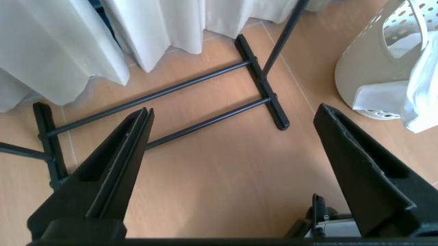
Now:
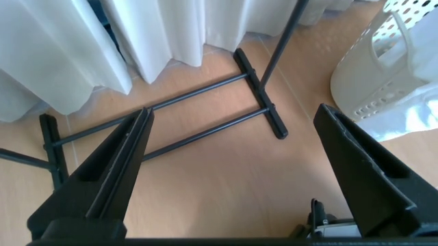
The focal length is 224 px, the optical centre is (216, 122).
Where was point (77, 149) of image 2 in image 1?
[73, 138]
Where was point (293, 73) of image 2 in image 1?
[296, 61]
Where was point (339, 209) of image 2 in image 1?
[340, 202]
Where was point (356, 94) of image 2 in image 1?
[361, 85]
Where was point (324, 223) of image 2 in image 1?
[324, 219]
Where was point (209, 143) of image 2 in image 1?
[209, 133]
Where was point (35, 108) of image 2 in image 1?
[29, 97]
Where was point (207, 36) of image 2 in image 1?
[207, 21]
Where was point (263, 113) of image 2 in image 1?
[265, 103]
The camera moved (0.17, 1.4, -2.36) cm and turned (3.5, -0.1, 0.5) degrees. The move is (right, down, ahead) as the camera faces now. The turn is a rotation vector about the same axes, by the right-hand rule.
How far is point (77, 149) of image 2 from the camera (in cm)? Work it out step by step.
Match in image 1: (73, 138)
Lens distortion: small
Without the rotation = (73, 138) rotated by (-3.5, 0.1, -0.5) degrees = (73, 153)
Disparity in x = 73 − 77 = -4 px, too small to triangulate
Depth by eye ≈ 76.1 cm
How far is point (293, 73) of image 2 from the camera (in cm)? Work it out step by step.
Match in image 1: (296, 61)
Lens distortion: small
Without the rotation = (296, 61) rotated by (-3.5, 0.1, -0.5) degrees = (295, 75)
Disparity in x = 295 − 293 = 2 px, too small to triangulate
Depth by eye ≈ 92.0 cm
